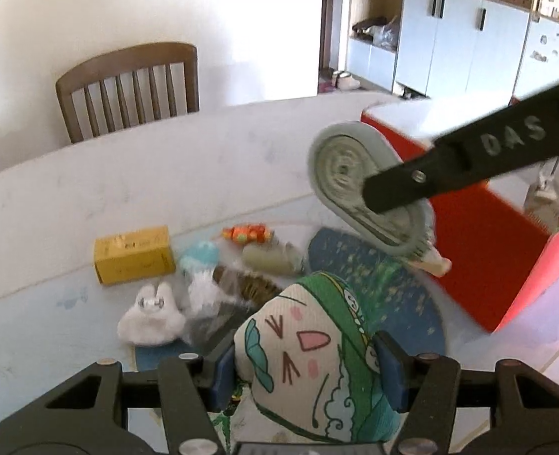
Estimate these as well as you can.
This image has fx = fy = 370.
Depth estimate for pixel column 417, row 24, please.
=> Roughly 217.9 centimeters.
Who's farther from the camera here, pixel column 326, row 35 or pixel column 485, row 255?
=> Pixel column 326, row 35.
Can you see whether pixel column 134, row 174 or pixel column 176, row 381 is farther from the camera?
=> Pixel column 134, row 174.
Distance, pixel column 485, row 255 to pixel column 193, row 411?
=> Roughly 25.6 centimeters.
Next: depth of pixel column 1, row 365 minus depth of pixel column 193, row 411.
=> Roughly 16.3 centimeters.
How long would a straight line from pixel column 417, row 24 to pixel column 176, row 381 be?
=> Roughly 271.3 centimeters.
